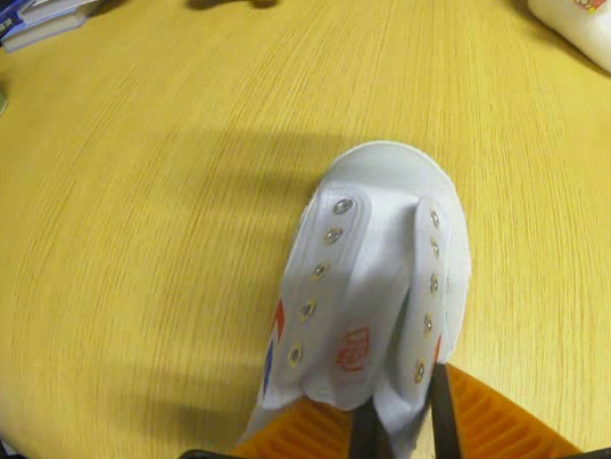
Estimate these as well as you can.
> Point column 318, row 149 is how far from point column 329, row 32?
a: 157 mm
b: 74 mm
a
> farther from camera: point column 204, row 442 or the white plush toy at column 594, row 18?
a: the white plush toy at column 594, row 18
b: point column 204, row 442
a
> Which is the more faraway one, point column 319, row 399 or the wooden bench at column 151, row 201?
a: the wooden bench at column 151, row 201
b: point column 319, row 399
a
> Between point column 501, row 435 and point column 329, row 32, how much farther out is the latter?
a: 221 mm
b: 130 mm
a
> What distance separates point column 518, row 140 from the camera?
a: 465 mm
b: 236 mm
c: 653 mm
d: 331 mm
b
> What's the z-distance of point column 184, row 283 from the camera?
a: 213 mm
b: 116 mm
a
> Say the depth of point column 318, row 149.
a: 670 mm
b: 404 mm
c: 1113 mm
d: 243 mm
d
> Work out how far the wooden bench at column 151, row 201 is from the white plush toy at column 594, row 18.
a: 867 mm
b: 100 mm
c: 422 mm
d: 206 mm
c
